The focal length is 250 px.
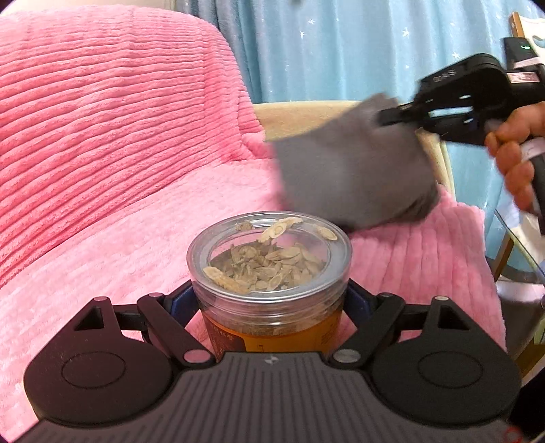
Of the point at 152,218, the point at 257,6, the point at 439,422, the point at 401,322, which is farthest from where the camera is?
the point at 257,6

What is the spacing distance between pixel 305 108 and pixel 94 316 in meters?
0.622

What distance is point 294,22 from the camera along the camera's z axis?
22.38 inches

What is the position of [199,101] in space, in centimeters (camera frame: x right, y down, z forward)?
(-18.5, -29.6, 55.0)

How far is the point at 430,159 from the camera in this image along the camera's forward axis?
0.267 m

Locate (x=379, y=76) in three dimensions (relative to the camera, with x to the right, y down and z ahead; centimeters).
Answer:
(27.8, -41.1, 59.2)

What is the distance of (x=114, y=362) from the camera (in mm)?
52

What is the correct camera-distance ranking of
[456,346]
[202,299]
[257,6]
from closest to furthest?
[456,346] → [202,299] → [257,6]

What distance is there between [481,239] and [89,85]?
62.1 cm

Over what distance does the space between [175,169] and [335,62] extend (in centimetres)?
50.7

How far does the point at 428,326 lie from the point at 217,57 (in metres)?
0.696

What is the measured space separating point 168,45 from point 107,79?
18.2 centimetres

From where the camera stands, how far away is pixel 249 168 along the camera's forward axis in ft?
1.952

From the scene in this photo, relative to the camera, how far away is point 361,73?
23.80 inches

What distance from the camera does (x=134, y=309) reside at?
3.53 inches

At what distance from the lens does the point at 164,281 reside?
0.255 m

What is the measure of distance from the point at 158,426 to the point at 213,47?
715mm

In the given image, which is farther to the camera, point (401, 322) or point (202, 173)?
point (202, 173)

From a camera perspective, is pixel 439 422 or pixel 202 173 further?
pixel 202 173

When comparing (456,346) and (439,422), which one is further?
(456,346)

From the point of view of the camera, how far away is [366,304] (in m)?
0.107

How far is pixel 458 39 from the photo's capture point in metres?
0.440

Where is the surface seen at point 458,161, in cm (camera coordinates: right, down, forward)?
(53.0, -19.3, 61.6)
